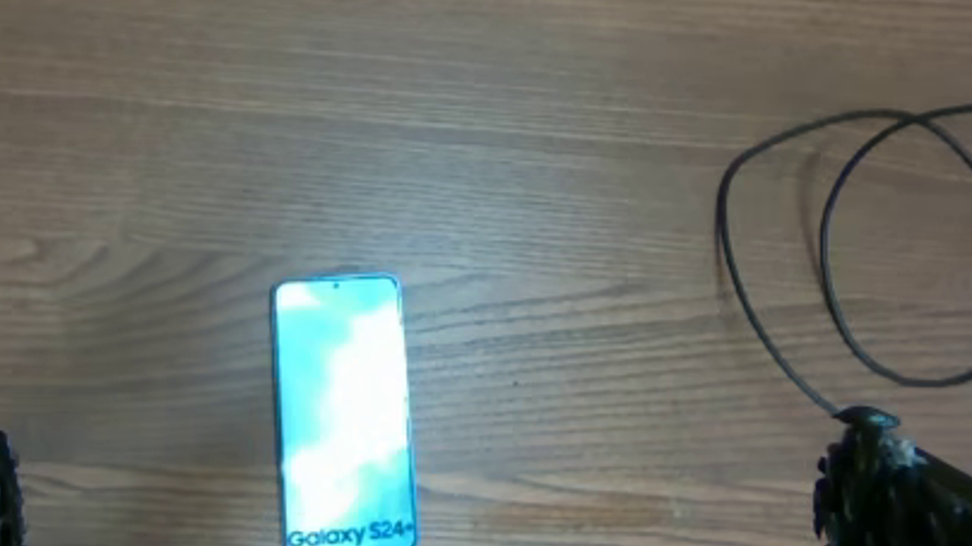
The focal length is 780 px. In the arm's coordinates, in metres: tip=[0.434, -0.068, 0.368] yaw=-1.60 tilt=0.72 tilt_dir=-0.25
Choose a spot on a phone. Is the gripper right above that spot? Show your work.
Phone: pixel (340, 349)
Spot straight below the gripper: (272, 403)
Gap right in the image ≈ 0.037 m
Gap up in the image ≈ 0.031 m
Image right, in the arm's axes = (cos(yaw), sin(yaw)) = (cos(-1.60), sin(-1.60)) = (-0.029, -1.000)
Image up, in the arm's axes = (-sin(yaw), cos(yaw)) = (1.000, -0.029)
Move = gap right × image right + gap up × image up = 0.037 × (-0.029, -1.000) + 0.031 × (1.000, -0.029) = (0.030, -0.038) m
Target = tip + move = (0.434, -0.068) + (0.030, -0.038) = (0.464, -0.106) m
Distance to move = √(0.030² + (-0.038)²) = 0.048 m
Lined up (within 0.02 m)? 0.048 ≥ 0.02, so no
